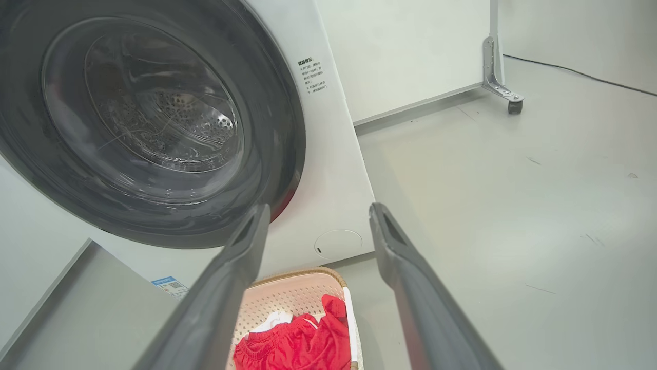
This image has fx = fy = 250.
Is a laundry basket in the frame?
yes
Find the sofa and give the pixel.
I don't see the sofa anywhere in the frame.
